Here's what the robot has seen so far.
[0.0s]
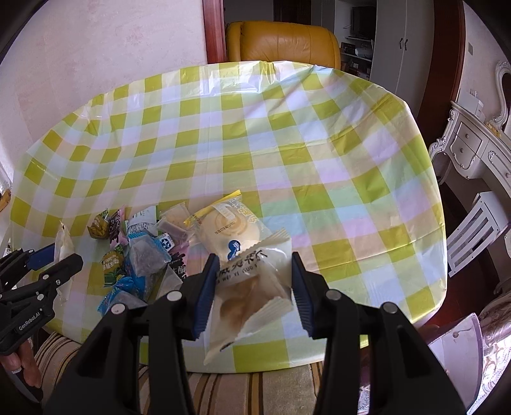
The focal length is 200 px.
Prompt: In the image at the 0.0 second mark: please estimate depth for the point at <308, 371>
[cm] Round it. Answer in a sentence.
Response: In camera coordinates, the point at <308, 371> has a depth of 15 cm.

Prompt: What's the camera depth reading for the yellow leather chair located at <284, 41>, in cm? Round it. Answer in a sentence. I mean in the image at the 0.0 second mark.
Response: The yellow leather chair located at <284, 41> is at a depth of 93 cm.

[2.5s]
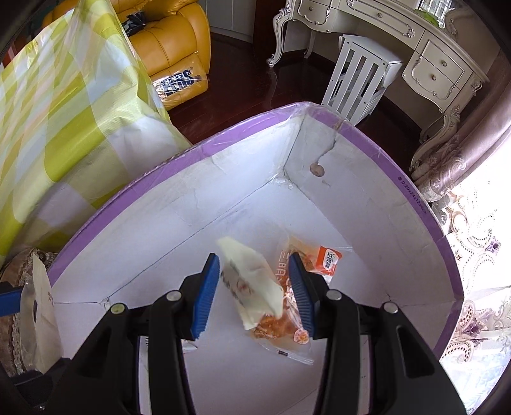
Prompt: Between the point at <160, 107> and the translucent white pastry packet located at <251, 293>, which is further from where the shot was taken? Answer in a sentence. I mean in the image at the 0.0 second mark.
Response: In terms of distance to the camera, between the translucent white pastry packet located at <251, 293> and the point at <160, 107> the larger belongs to the point at <160, 107>.

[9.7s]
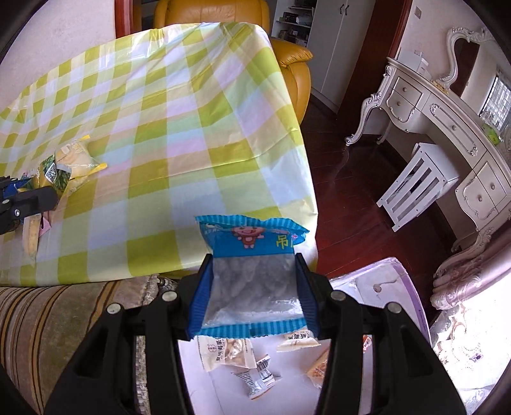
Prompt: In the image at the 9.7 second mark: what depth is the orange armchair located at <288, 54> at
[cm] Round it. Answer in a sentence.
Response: From the lens, the orange armchair located at <288, 54> is about 81 cm away.

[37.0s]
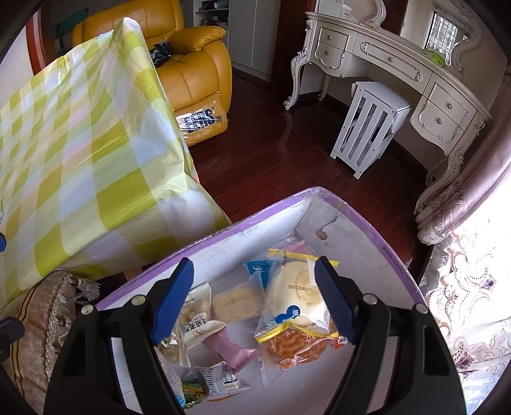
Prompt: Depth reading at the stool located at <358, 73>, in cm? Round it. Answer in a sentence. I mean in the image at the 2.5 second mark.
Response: Along the camera's viewing axis, the stool located at <358, 73> is 66 cm out.

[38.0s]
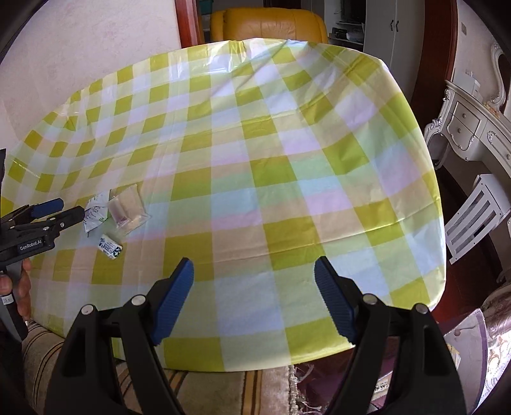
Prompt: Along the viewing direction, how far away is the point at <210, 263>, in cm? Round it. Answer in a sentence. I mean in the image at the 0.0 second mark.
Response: The point at <210, 263> appears at a camera distance of 11 cm.

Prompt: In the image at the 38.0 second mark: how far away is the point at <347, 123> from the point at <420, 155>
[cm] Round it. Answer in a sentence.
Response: A straight line from the point at <420, 155> to the point at <347, 123> would be 13 cm long.

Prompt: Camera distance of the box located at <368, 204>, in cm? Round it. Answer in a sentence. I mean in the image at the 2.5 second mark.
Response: The camera sees the box located at <368, 204> at a depth of 17 cm.

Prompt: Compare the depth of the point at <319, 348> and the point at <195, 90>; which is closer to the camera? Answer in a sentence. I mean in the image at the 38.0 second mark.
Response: Depth-wise, of the point at <319, 348> and the point at <195, 90>, the nearer is the point at <319, 348>.

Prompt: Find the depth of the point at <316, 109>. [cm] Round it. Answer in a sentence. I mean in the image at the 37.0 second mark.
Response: Along the camera's viewing axis, the point at <316, 109> is 143 cm out.

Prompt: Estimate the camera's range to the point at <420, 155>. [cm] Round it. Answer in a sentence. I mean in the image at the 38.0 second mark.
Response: The distance between the lens and the point at <420, 155> is 17 cm.

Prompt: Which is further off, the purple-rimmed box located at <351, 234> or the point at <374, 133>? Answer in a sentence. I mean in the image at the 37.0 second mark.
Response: Out of the purple-rimmed box located at <351, 234> and the point at <374, 133>, the one further from the camera is the point at <374, 133>.

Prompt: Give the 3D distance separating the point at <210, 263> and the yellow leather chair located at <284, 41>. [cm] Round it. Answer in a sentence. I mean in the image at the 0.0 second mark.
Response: Between the point at <210, 263> and the yellow leather chair located at <284, 41>, the distance is 142 cm.

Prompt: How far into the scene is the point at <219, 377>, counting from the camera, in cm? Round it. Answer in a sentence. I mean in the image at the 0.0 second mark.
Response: The camera sees the point at <219, 377> at a depth of 15 cm.

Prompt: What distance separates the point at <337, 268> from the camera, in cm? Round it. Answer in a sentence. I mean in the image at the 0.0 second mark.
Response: The point at <337, 268> has a depth from the camera of 23 cm.

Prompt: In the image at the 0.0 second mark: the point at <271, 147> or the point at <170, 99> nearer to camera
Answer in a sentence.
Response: For the point at <271, 147> versus the point at <170, 99>, closer to the camera is the point at <271, 147>.

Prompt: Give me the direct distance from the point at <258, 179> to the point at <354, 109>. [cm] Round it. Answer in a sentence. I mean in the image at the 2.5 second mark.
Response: The vector from the point at <258, 179> to the point at <354, 109> has a length of 91 cm.

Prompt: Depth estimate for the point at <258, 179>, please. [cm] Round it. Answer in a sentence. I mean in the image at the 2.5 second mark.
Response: The depth of the point at <258, 179> is 21 cm.

